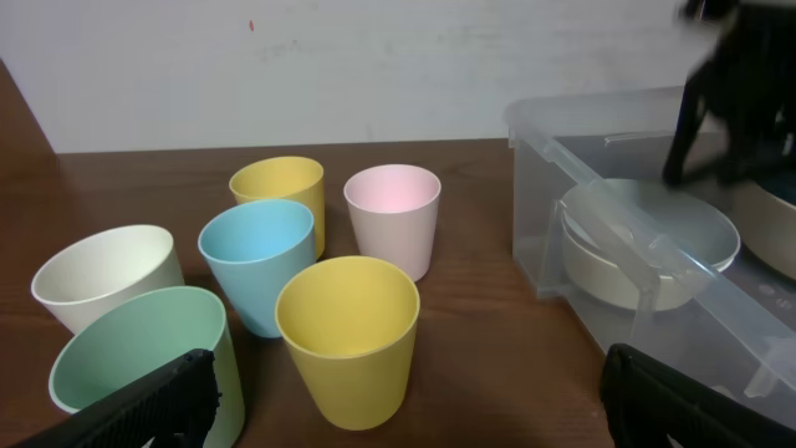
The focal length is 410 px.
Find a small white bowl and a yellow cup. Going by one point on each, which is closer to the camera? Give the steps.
Small white bowl: pixel (689, 218), depth ~ 30.4 cm
Yellow cup: pixel (350, 300), depth ~ 25.2 cm
Comparison: 25.2 < 30.4
Answer: yellow cup
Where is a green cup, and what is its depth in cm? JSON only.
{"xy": [169, 322], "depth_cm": 23.3}
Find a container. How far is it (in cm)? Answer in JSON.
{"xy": [587, 138], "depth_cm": 33.8}
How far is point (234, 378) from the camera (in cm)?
22.8
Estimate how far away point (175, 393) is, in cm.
8.3
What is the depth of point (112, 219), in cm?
44.5
